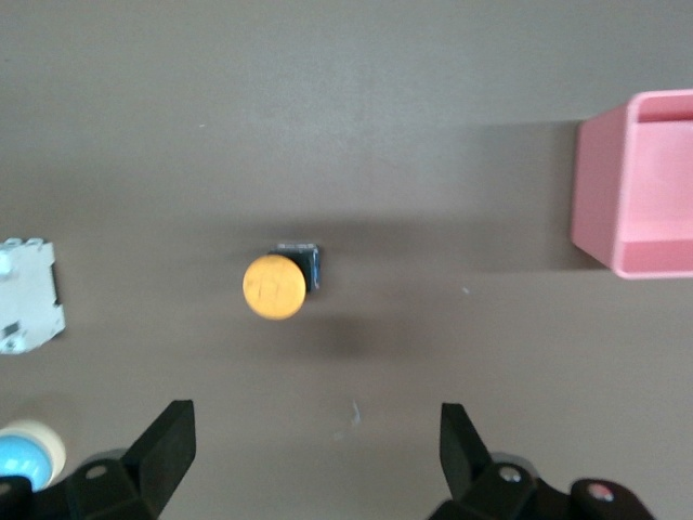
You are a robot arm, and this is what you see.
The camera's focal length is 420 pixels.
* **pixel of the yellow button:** [275, 286]
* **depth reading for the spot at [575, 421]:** 14.1 in
